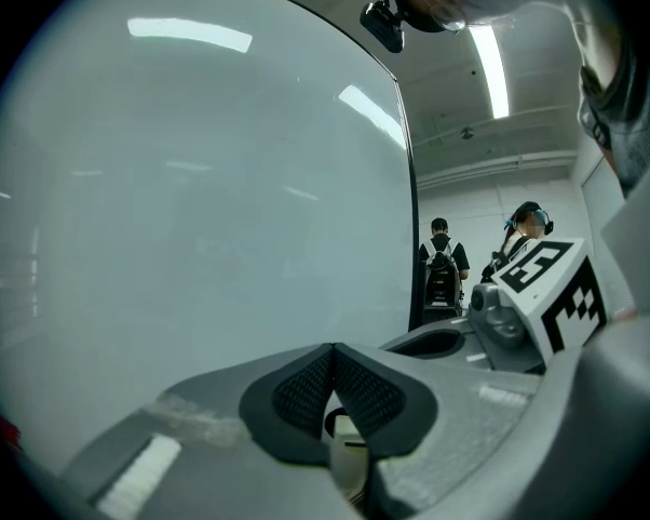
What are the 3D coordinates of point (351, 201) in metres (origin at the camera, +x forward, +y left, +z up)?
(0.177, -0.030, 0.066)

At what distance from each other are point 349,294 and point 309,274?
58mm

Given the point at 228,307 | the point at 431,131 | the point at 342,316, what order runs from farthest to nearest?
the point at 431,131 > the point at 342,316 > the point at 228,307

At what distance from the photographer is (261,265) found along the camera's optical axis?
0.12m

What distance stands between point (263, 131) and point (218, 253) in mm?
112

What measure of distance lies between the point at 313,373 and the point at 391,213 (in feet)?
0.71

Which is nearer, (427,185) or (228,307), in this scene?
(228,307)

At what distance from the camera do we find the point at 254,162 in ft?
0.38

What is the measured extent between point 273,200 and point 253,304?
8.6cm

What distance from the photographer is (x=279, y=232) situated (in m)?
0.13

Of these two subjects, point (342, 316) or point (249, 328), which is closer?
point (249, 328)

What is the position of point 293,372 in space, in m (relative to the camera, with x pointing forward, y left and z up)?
(0.067, 0.015, -0.052)

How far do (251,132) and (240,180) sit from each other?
46 mm

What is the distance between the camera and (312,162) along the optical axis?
146mm

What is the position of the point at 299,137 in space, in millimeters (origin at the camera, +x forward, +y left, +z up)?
(136, 25, 120)

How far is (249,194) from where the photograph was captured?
11.6cm

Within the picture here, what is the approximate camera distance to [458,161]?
6.362 ft

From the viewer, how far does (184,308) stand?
91 millimetres

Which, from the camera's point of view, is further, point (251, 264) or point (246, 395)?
point (251, 264)

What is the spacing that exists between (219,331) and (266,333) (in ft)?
0.12

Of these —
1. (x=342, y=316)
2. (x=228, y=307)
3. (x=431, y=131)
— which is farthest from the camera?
(x=431, y=131)

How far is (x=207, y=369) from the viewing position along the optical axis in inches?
3.86

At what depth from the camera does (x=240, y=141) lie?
106 mm
